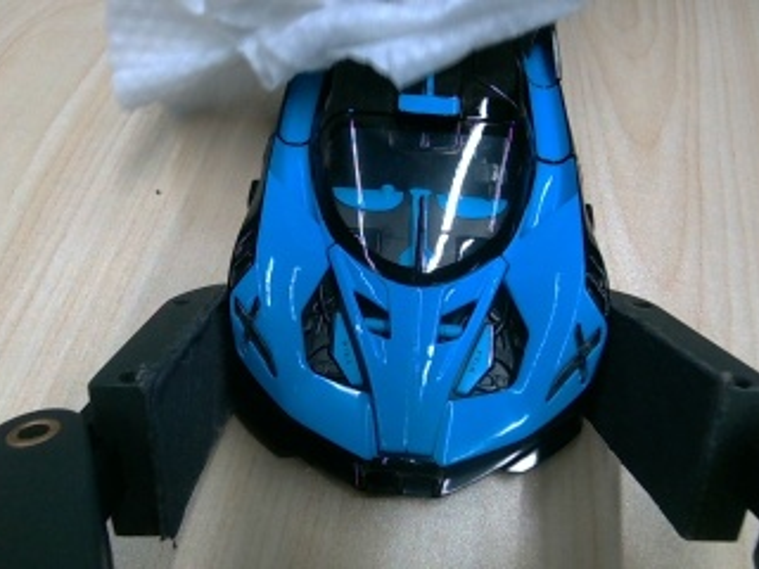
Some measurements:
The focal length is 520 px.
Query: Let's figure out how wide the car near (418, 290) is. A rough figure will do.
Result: 60 millimeters
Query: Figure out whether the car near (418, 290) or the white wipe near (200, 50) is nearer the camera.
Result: The car
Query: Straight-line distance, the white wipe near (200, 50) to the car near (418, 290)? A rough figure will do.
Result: 72 millimeters
